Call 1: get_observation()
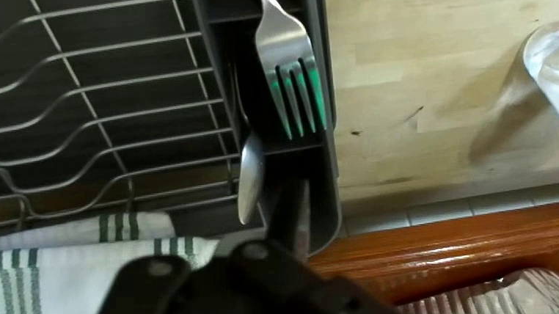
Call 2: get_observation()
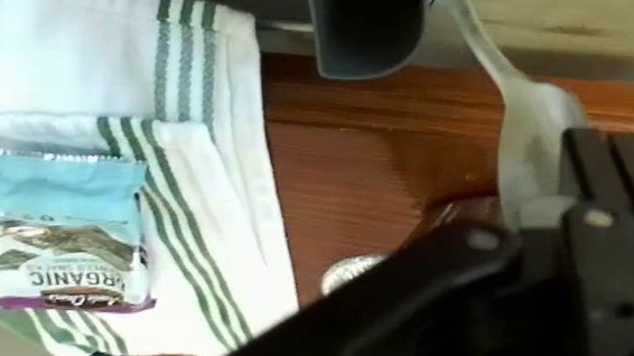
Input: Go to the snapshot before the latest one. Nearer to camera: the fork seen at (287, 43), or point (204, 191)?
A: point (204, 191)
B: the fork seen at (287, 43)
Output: B: the fork seen at (287, 43)
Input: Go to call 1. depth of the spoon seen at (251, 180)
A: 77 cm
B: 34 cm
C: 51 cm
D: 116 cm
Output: B: 34 cm
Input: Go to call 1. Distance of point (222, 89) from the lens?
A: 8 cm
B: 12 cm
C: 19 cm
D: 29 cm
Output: D: 29 cm
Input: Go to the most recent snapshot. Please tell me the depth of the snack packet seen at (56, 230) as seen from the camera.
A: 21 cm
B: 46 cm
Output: B: 46 cm
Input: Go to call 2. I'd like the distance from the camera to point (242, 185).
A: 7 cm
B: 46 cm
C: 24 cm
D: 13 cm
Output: B: 46 cm
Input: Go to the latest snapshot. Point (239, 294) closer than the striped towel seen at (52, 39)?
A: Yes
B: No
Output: B: No
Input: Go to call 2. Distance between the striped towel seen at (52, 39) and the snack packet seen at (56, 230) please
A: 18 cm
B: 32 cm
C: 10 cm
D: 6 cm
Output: C: 10 cm
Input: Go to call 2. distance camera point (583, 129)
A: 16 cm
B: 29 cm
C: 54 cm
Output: A: 16 cm
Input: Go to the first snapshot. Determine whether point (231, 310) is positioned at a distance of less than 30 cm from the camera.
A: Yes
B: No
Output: A: Yes
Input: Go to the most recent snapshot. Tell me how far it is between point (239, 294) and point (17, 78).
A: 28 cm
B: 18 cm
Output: B: 18 cm
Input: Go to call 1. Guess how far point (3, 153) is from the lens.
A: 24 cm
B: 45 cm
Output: B: 45 cm
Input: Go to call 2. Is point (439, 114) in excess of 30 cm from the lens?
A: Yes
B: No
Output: A: Yes
